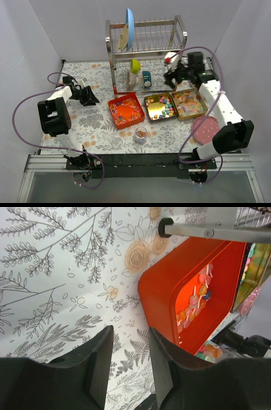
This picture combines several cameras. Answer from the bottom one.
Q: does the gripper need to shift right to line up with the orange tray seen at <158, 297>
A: Yes
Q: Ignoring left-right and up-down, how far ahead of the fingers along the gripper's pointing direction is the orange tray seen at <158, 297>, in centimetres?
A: 5.5 centimetres
